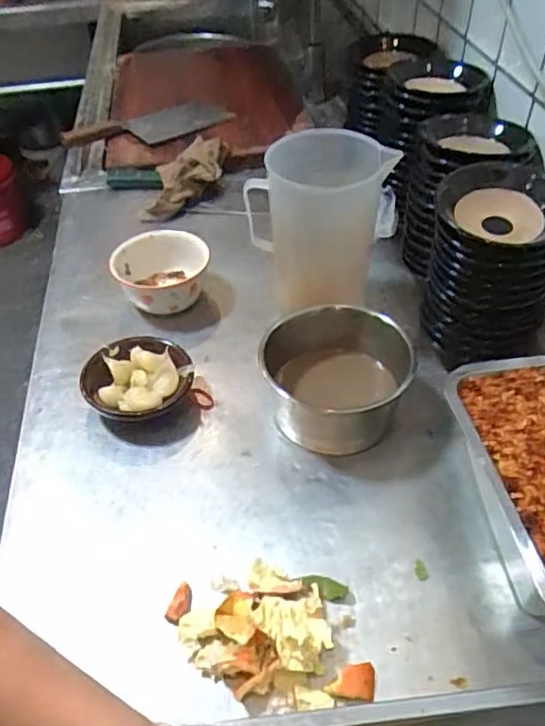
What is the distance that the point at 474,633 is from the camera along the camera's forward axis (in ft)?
1.598

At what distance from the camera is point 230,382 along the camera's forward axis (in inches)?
27.80

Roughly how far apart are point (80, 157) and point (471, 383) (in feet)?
2.936

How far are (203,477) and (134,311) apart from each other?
11.87 inches

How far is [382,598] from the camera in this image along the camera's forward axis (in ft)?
1.671

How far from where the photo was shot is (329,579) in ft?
1.726

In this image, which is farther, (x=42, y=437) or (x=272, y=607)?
(x=42, y=437)

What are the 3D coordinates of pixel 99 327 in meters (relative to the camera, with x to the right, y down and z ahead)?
(-0.223, -0.045, 0.771)

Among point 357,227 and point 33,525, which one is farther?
point 357,227

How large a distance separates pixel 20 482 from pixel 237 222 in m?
0.519

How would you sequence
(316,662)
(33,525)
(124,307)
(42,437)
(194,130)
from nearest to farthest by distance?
(316,662) → (33,525) → (42,437) → (124,307) → (194,130)

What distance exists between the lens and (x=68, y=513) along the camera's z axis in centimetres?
58.4

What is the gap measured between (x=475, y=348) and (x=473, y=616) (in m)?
0.287

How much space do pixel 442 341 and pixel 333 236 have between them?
0.185m

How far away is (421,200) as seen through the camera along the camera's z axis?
0.725 m

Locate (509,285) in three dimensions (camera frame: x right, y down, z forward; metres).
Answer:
(0.234, -0.076, 0.596)

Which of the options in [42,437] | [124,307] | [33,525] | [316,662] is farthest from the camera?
[124,307]

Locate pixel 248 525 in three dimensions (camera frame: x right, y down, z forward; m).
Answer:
(-0.023, 0.153, 0.565)

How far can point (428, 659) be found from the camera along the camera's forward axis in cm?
47.5

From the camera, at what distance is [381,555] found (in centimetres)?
53.6

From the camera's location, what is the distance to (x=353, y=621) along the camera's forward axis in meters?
0.498

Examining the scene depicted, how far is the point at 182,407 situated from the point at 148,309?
0.166 metres
